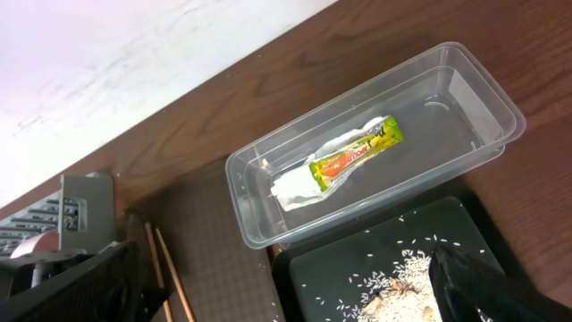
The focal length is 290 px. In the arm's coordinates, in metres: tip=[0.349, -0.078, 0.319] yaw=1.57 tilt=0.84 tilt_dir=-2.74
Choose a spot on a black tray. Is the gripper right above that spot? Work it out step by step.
Black tray: at (315, 267)
Going straight down, the gripper lands at: (382, 259)
Offset right in the picture: about -0.093 m
Offset up in the picture: about -0.012 m
Picture right, in the arm's axes = (cos(yaw), sin(yaw)) = (cos(1.57), sin(1.57)) = (0.001, 1.000)
Picture up, in the arm's axes = (-sin(yaw), cos(yaw)) = (-1.000, 0.001)
Move = offset right * picture right + offset up * picture up = -0.093 * (0.001, 1.000) + (-0.012) * (-1.000, 0.001) = (0.012, -0.093) m
Goal = tip + move = (0.349, -0.078) + (0.012, -0.093) = (0.361, -0.171) m
Length of the move = sqrt(0.012^2 + (-0.093)^2) = 0.094 m
Lined up (within 0.02 m)? 0.094 >= 0.02, so no
